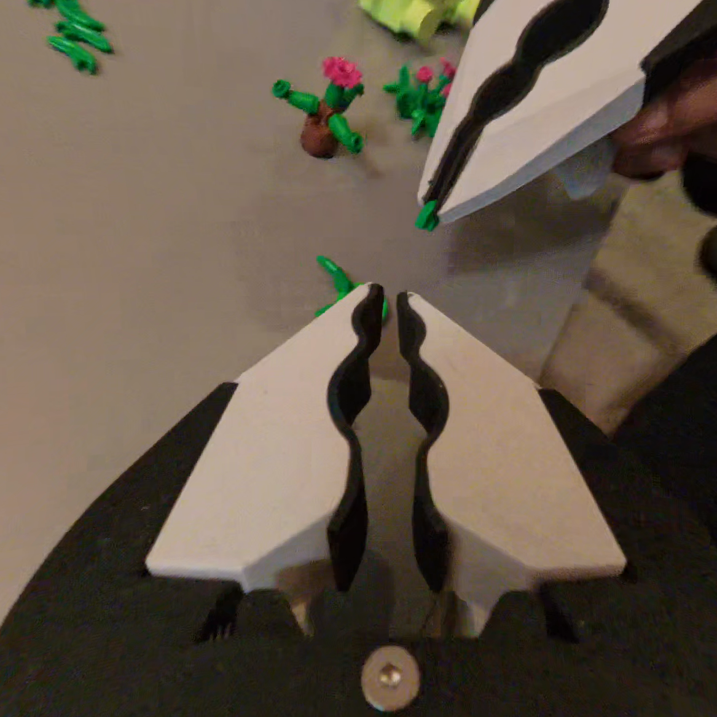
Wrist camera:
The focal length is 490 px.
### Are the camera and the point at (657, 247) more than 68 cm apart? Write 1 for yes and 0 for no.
1

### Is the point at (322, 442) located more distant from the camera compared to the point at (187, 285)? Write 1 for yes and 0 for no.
0

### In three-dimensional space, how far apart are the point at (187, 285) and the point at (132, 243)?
Around 2.2 cm.

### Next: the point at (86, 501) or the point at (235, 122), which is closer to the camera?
The point at (86, 501) is closest.

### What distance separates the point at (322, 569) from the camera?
The point at (322, 569) sits about 7.1 cm away.

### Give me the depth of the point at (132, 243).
I'd say 16.8 cm.

